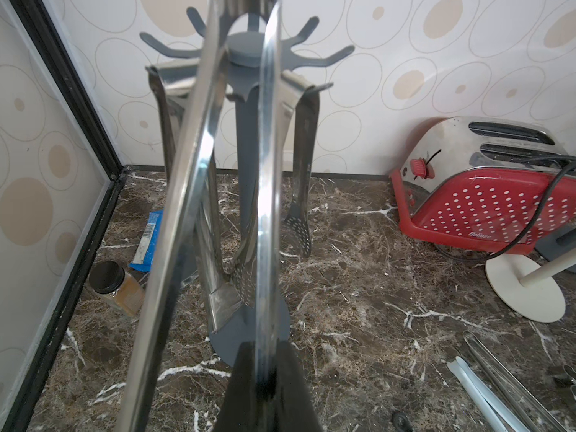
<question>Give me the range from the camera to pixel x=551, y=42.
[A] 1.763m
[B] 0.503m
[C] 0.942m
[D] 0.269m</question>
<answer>B</answer>
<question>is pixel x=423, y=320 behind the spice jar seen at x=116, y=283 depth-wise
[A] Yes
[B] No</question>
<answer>A</answer>
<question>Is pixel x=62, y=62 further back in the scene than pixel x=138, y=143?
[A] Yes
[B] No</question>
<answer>B</answer>
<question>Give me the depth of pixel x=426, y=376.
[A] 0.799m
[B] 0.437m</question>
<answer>B</answer>
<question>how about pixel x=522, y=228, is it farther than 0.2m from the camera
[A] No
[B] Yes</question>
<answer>B</answer>
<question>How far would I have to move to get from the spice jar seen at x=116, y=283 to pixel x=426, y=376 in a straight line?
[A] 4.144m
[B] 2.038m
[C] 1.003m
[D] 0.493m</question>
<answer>D</answer>
